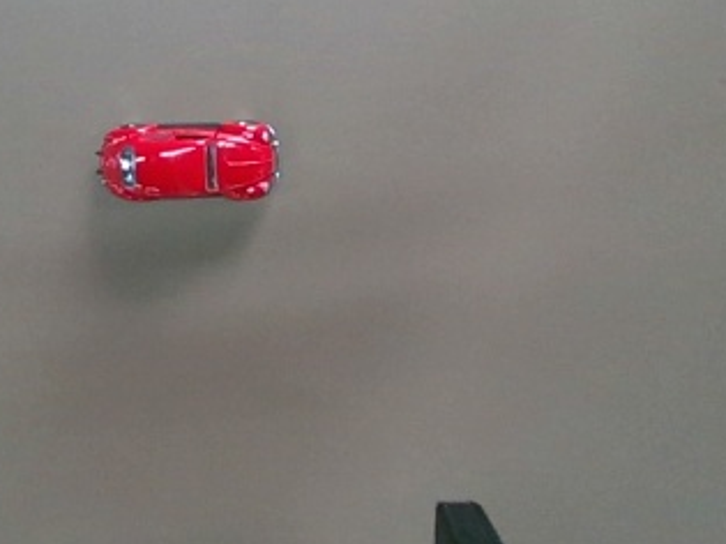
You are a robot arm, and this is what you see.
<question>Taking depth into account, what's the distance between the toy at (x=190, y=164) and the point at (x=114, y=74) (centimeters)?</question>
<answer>7.6 centimetres</answer>
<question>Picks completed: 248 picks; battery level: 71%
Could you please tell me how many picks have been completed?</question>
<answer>So far, 248 picks have been completed.</answer>
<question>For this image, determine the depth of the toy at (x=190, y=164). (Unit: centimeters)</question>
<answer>51.9 centimetres</answer>
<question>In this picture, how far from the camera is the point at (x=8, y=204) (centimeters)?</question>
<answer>53.9 centimetres</answer>
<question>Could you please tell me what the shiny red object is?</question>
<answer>It is a small toy car.</answer>
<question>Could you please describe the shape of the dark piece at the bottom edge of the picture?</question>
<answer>Blocky, with a slanted right side</answer>
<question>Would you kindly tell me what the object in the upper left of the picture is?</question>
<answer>It is a red toy car.</answer>
